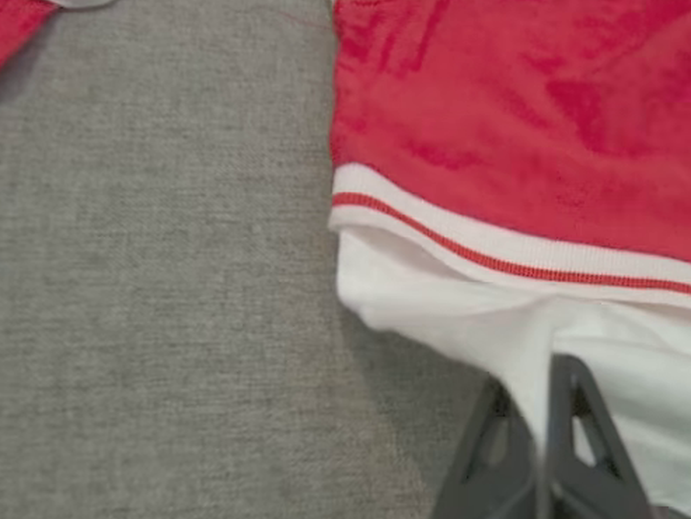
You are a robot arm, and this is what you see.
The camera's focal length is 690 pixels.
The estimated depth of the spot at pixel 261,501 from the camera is 0.150m.
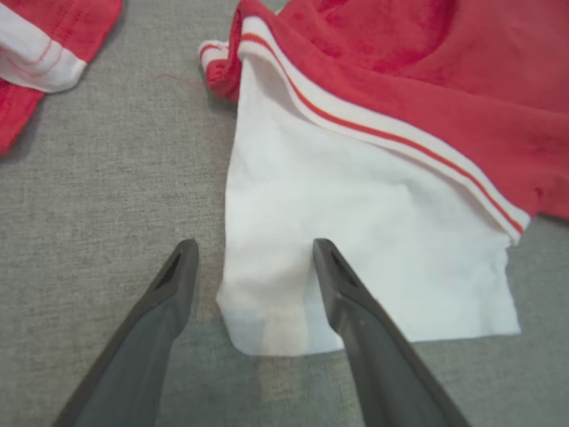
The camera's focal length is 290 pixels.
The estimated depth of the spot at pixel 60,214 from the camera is 0.104m.
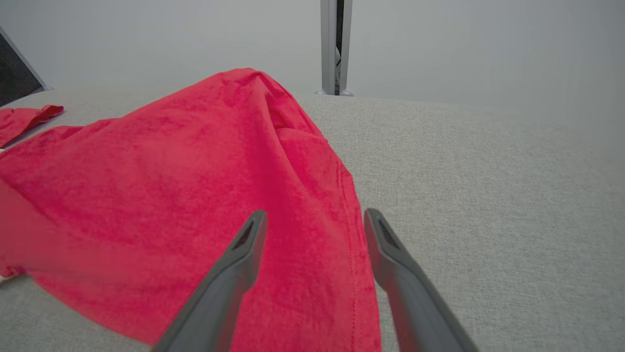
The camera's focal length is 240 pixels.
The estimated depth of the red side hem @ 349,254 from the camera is 0.174m.
